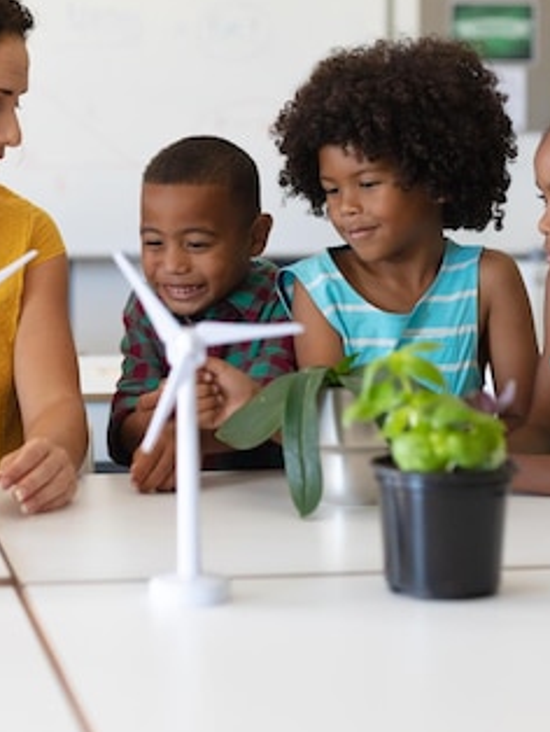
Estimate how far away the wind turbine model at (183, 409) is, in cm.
134.0
